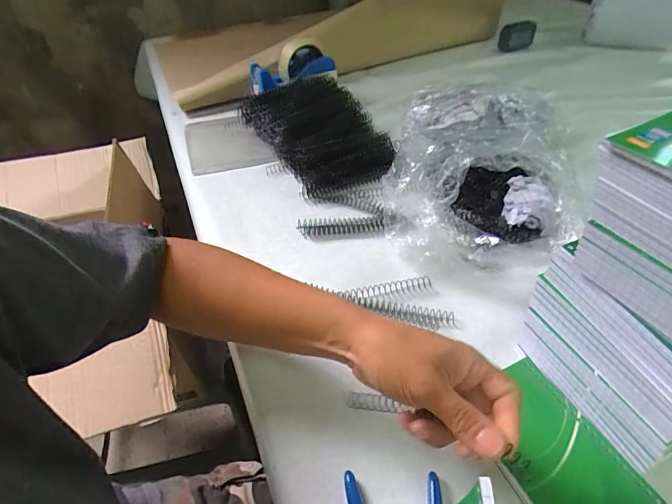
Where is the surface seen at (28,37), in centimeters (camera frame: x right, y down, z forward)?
(-73.1, -51.1, 95.7)

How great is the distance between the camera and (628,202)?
0.854ft

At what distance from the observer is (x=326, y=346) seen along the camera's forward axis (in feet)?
0.981

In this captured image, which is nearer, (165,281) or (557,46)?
(165,281)

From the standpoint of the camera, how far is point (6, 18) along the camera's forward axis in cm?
93.5

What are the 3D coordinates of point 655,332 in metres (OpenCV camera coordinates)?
(0.213, 0.053, 0.269)

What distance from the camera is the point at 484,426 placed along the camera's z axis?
0.244 m

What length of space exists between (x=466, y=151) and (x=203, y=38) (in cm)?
88.1

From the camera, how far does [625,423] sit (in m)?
0.295

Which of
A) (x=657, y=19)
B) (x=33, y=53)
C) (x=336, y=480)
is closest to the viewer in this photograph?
(x=336, y=480)

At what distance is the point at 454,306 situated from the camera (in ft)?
1.402

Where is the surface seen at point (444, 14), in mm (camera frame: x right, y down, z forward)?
(233, -512, 868)

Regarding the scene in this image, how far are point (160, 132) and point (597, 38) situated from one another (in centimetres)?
123.3

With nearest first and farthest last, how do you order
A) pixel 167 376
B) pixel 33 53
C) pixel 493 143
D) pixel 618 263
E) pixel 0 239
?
pixel 0 239, pixel 618 263, pixel 493 143, pixel 167 376, pixel 33 53

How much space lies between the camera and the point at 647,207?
252 mm

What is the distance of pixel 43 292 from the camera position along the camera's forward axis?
22.7cm

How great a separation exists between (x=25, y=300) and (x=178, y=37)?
1.115 m

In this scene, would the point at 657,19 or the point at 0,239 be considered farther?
the point at 657,19

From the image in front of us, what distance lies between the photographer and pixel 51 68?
1.027 metres

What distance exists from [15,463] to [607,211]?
1.242ft

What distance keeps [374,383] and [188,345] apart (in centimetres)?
68.1

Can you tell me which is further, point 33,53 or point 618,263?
point 33,53

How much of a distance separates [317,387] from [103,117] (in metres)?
1.107
